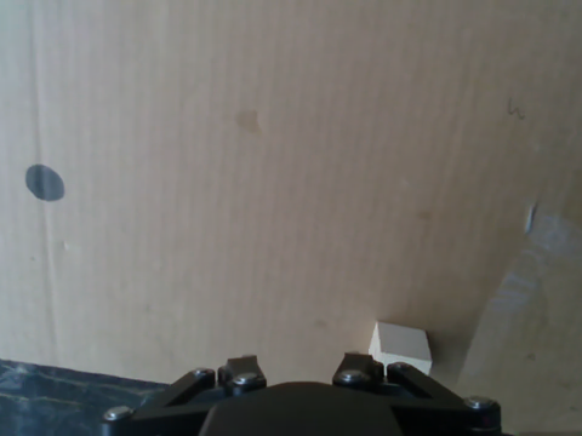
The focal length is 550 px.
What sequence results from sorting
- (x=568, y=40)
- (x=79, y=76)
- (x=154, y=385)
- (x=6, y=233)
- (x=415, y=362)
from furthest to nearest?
(x=154, y=385), (x=6, y=233), (x=415, y=362), (x=79, y=76), (x=568, y=40)

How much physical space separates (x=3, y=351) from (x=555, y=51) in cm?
37.5

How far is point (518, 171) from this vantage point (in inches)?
11.38

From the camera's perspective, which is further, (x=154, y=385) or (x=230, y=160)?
(x=154, y=385)

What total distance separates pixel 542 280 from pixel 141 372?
0.258 meters

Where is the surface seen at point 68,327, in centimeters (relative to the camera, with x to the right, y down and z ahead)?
(-14.1, 7.0, 35.5)

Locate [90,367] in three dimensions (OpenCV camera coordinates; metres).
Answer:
(-0.132, 0.099, 0.368)

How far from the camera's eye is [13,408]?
0.392m

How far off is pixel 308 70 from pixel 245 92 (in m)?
0.035

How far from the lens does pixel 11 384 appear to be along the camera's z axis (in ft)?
1.254

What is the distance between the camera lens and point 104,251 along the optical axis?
1.082ft

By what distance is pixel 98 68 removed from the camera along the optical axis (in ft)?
0.939

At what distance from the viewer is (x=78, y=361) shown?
0.367 metres

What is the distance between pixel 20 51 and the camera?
0.939 ft

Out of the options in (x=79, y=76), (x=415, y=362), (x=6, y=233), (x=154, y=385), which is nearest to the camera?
(x=79, y=76)

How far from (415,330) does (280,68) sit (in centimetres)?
17.3

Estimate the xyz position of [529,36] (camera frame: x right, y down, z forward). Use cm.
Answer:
(11.6, -8.8, 26.3)

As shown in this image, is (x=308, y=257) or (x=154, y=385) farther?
(x=154, y=385)

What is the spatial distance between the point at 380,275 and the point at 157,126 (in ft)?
0.496

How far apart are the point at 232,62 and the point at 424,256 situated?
0.496 feet

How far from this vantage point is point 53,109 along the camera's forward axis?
29.7 centimetres

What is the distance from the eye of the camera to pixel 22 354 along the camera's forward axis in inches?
14.46

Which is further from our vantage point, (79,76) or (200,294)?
(200,294)
